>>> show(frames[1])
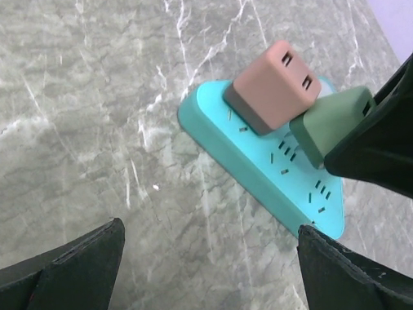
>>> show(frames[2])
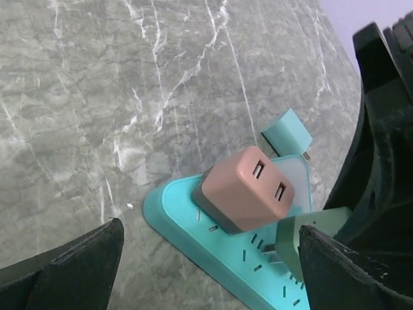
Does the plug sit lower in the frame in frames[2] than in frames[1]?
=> yes
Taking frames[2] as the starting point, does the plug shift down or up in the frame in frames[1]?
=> up
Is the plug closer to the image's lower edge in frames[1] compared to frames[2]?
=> no
